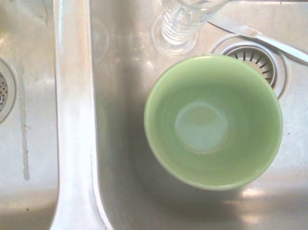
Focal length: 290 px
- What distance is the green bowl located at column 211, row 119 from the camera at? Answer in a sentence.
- I'd say 40.4 cm.
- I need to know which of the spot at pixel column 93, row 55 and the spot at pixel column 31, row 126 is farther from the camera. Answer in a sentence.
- The spot at pixel column 31, row 126 is more distant.
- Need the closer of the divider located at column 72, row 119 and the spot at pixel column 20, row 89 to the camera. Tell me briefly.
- the divider located at column 72, row 119
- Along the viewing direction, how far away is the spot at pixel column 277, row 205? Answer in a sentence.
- It's 39.2 cm away.
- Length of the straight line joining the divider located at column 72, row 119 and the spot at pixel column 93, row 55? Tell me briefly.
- 5.3 cm or so.
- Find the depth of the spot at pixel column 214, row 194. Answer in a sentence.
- I'd estimate 40.7 cm.
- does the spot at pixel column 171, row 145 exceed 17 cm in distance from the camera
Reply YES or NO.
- YES
